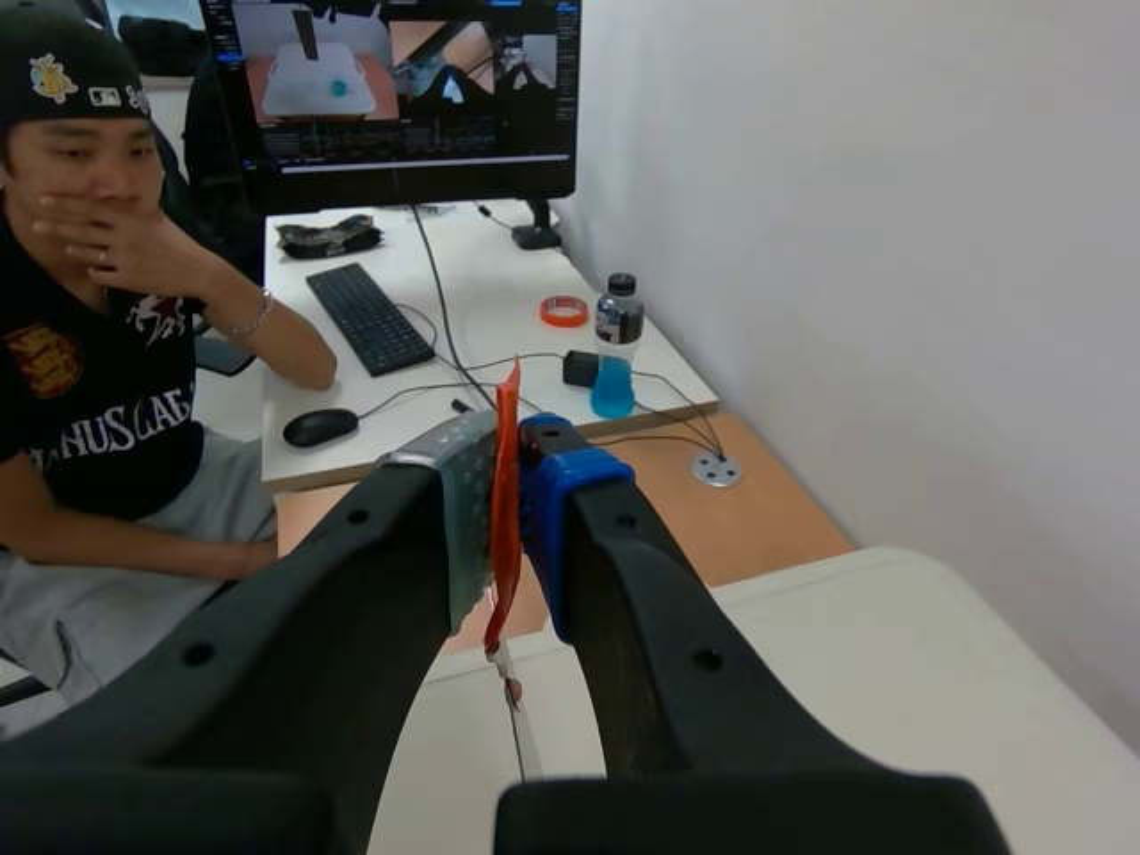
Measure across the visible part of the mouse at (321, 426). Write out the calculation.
Actual size ≈ 10.1 cm
Edge pixels: (286, 438), (355, 415)
Apparent size = √((355 − 286)² + (438 − 415)²) = 73 px
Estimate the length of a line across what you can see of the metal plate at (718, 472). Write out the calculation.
Actual size ≈ 7.4 cm
Edge pixels: (691, 466), (742, 475)
Apparent size = √((742 − 691)² + (475 − 466)²) = 52 px
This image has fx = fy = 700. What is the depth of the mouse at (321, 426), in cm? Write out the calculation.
Depth = focal length × actual size / apparent size = 700 × 10.1 / 73 = 96.8 cm
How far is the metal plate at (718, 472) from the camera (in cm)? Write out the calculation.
Depth = focal length × actual size / apparent size = 700 × 7.4 / 52 = 99.6 cm
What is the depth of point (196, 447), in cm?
110.4
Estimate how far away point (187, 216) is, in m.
2.21
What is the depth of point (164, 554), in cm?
96.1
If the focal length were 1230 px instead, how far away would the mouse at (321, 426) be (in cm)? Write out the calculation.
Depth = focal length × actual size / apparent size = 1230 × 10.1 / 73 = 170.2 cm
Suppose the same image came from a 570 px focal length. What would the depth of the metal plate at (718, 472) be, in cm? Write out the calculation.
Depth = focal length × actual size / apparent size = 570 × 7.4 / 52 = 81.1 cm
